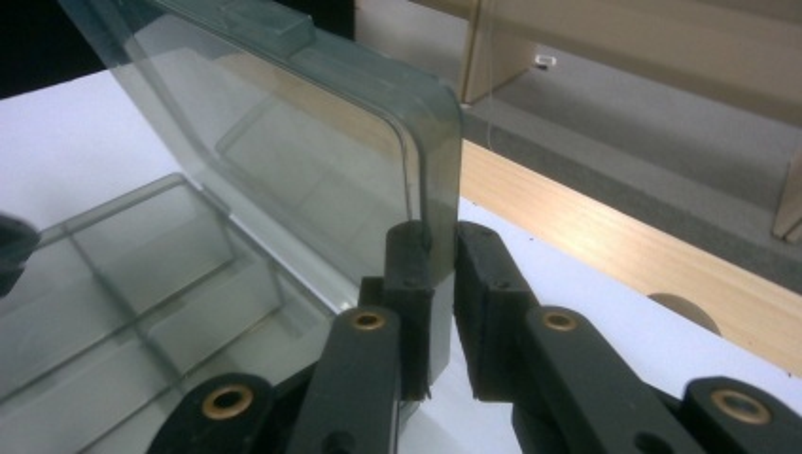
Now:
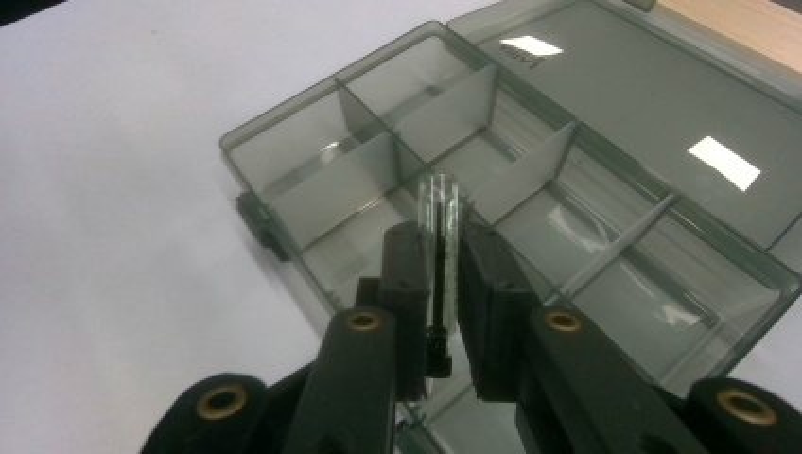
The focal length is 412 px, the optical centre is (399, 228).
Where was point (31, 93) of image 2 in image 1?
out of view
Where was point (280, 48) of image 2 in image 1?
[54, 194]
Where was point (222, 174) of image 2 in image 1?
out of view
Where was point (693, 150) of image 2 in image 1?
hidden
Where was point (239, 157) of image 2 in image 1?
out of view
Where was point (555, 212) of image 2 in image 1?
[282, 335]
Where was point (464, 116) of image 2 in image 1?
[200, 253]
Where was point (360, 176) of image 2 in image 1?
[71, 318]
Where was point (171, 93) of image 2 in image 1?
out of view
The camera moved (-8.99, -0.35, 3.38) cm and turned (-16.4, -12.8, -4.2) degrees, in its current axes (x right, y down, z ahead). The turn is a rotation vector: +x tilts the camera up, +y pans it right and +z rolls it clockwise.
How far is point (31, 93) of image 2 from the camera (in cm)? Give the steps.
Same point in image 1: out of view, so can't triangulate
Depth by eye ≈ 27.1 cm
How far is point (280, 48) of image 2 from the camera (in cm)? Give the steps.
Same point in image 1: (54, 194)
Lens distortion: small
With the camera's turn undone = (54, 194) rotated by (16.4, 12.8, 4.2) degrees = (178, 62)
Shift in x = 178 − 280 = -102 px
Pixels from centre = 178 − 399 = -221 px
Depth = (focal length × move right − pixels from centre × move ahead) / shift = (412 × (-8.99) − (-221) × 3.38) / (-102) = (-3703.88 − (-746.98)) / (-102) = -2956.9 / (-102) = 29.0 cm
